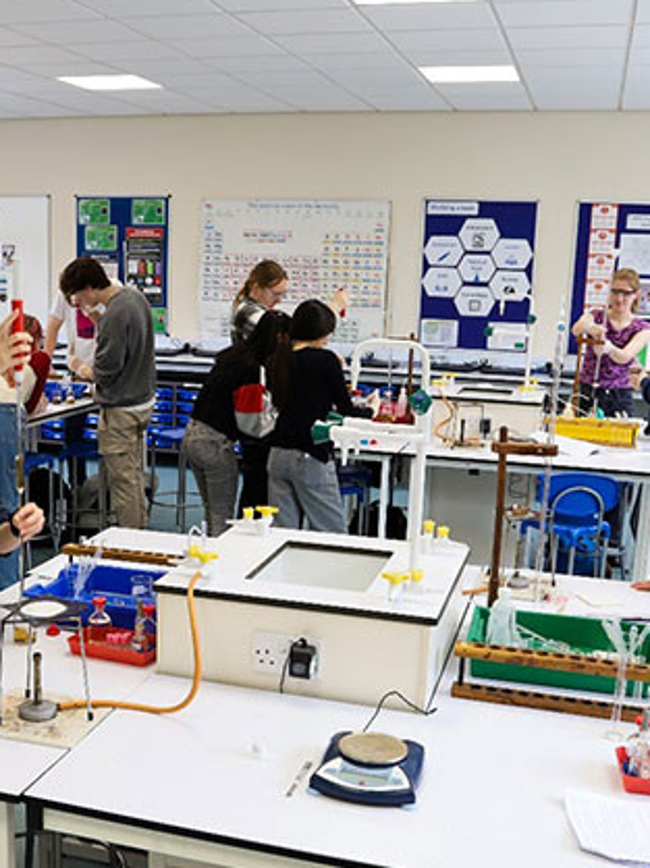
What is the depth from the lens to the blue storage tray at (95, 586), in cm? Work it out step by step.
Edges: (23, 592), (155, 607)
True size across the line of sight ≈ 31.7 cm
Size in the image = √((155 − 23)² + (607 − 592)²) = 133 px
Focal length ≈ 1110 px
Depth = focal length × true size / size in the image = 1110 × 31.7 / 133 = 264.6 cm
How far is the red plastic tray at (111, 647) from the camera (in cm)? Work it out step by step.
Edges: (66, 639), (155, 655)
True size across the line of sight ≈ 19.1 cm
Size in the image = √((155 − 66)² + (655 − 639)²) = 90 px
Depth = focal length × true size / size in the image = 1110 × 19.1 / 90 = 235.6 cm
